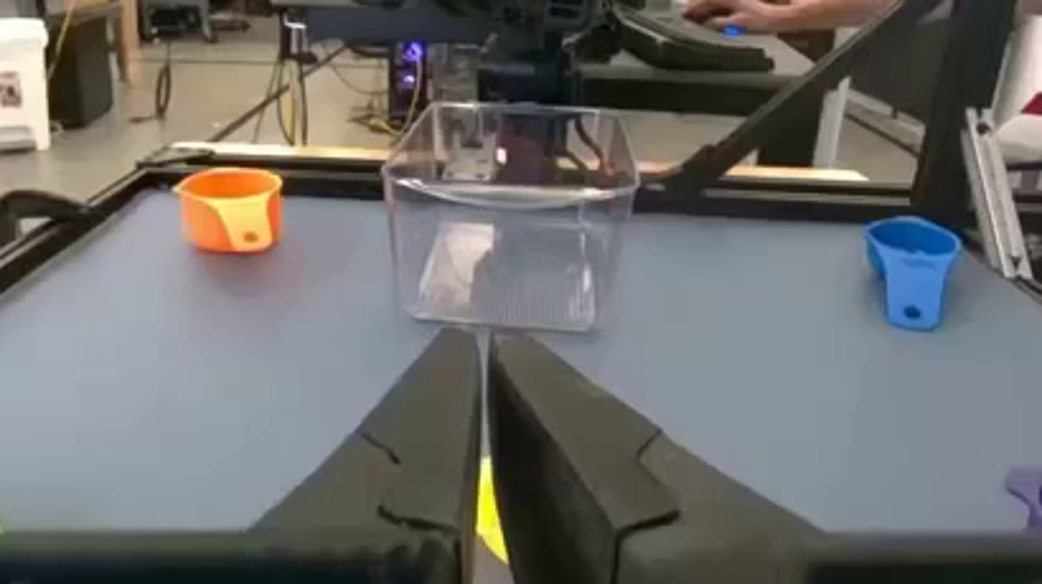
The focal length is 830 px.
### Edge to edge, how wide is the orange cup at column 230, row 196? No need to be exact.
About 8 cm

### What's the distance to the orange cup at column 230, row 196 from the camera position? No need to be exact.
About 72 cm

